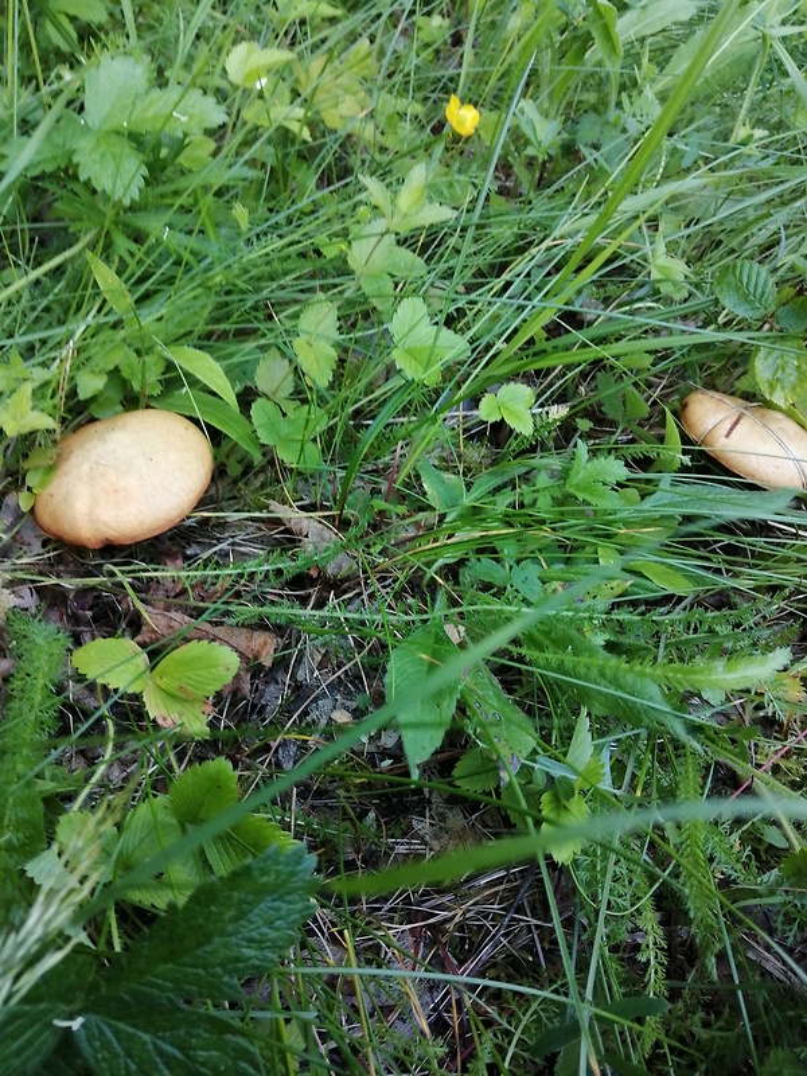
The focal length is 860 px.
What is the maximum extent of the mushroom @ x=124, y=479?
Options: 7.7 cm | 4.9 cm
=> 7.7 cm
